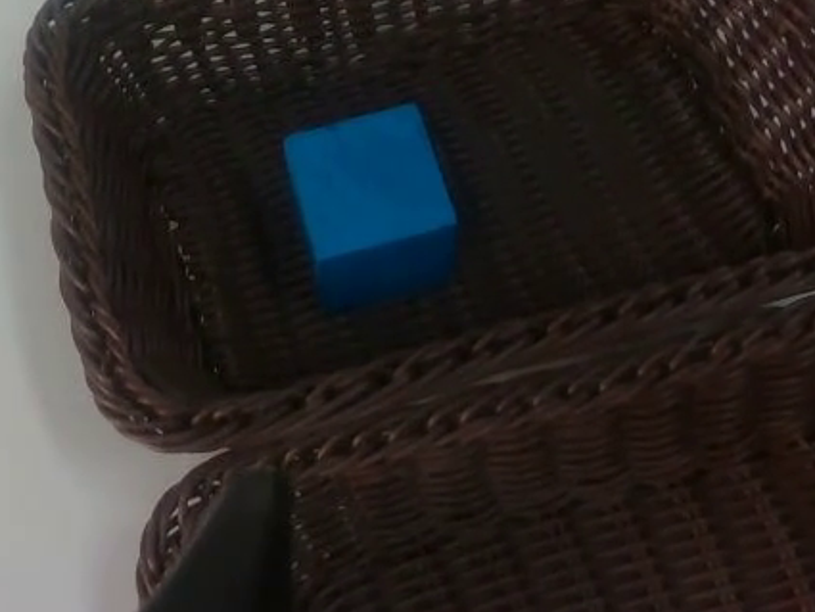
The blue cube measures 4.9 cm across.
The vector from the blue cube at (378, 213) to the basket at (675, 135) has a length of 14.7 cm.
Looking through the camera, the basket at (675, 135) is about 47.0 cm away.
